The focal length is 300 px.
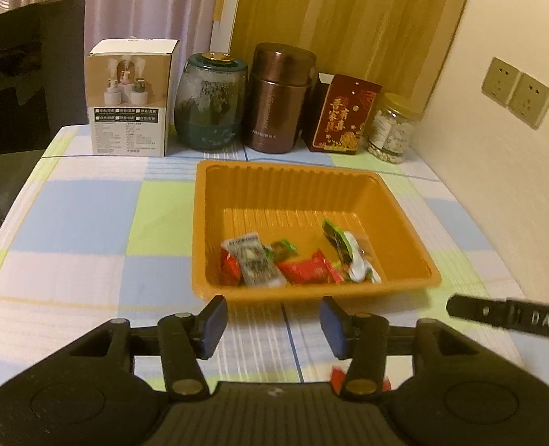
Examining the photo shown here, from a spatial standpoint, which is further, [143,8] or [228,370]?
[143,8]

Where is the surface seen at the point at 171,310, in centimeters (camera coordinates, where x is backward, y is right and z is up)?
(-28.4, -10.6, -8.9)

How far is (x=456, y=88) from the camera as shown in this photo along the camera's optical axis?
55.4 cm

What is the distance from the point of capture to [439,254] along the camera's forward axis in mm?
434

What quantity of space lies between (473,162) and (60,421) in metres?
0.717

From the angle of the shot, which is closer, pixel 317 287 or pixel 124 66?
pixel 317 287

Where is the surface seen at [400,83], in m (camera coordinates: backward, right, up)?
(-0.600, 0.296, 0.331)

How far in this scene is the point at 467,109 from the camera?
53.4 centimetres

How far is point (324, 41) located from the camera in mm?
506

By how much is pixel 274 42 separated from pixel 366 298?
1.556 ft

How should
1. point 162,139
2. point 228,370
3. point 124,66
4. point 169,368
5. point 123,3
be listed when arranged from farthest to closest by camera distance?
point 123,3
point 162,139
point 124,66
point 228,370
point 169,368

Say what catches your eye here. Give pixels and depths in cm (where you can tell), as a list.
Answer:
- checked tablecloth [84, 225]: 33.1 cm
- tray [314, 233]: 41.2 cm
- red wrapper [338, 378]

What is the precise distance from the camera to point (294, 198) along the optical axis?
42.7 cm

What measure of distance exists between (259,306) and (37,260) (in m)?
0.276

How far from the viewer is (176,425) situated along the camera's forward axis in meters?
0.046

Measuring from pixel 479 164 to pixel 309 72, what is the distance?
408mm

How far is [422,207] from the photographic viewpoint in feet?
1.721

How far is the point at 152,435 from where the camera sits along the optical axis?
4.2 cm
